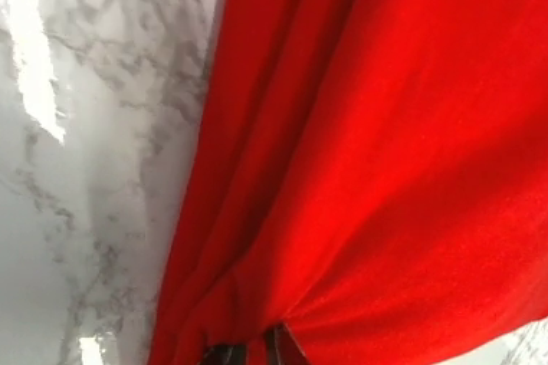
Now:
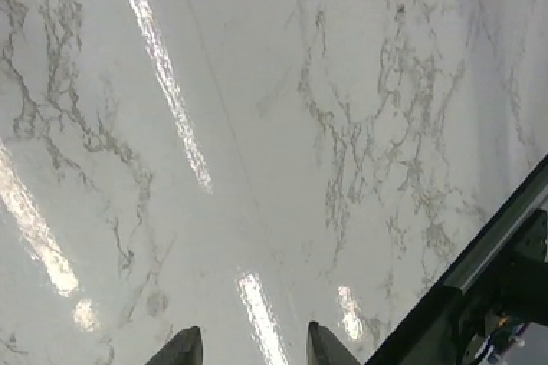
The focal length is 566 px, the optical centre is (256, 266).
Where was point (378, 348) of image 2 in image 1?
out of view
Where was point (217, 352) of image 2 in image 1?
out of view
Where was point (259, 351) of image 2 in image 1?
out of view
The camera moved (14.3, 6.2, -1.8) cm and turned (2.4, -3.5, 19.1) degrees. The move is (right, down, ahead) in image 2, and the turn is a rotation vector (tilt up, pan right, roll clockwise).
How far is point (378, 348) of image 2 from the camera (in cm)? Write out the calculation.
In image 1: out of view, so can't triangulate
Depth ~ 45.4 cm
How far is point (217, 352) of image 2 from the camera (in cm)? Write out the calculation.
In image 1: out of view, so can't triangulate
Depth ~ 32.1 cm
